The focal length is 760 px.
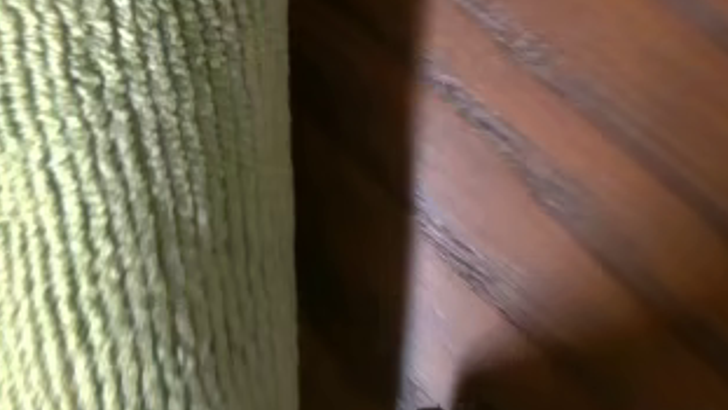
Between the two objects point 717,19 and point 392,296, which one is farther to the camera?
point 392,296

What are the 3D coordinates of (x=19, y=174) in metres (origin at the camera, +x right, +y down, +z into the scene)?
(-0.036, -0.003, 0.083)

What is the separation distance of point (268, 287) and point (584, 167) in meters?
0.039

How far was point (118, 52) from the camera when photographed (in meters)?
0.080

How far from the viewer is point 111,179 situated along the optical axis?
81 millimetres

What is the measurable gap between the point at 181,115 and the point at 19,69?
17 millimetres

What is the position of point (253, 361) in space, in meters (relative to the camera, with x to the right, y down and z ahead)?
(-0.012, 0.017, 0.087)

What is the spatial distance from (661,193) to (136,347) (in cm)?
6.0

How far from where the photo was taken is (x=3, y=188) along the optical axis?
8.4 centimetres

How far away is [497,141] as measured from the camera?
0.295 feet

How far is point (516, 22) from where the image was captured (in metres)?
0.086

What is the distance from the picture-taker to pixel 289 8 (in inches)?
3.78

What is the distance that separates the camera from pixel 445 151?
0.303ft

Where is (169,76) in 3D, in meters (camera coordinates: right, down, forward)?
(-0.020, -0.013, 0.080)

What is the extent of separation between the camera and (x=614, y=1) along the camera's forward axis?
0.082 m

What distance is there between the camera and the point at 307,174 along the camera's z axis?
0.100m

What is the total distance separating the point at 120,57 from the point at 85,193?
0.57 inches
